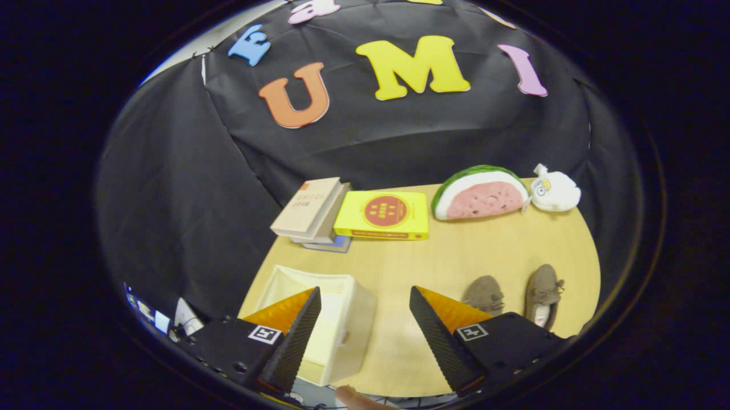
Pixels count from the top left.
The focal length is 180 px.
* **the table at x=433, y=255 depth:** 438 millimetres
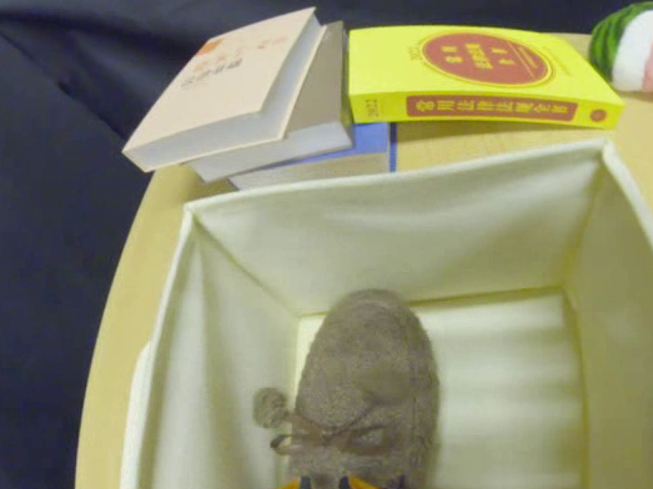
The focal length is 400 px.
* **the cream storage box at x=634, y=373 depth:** 119 millimetres
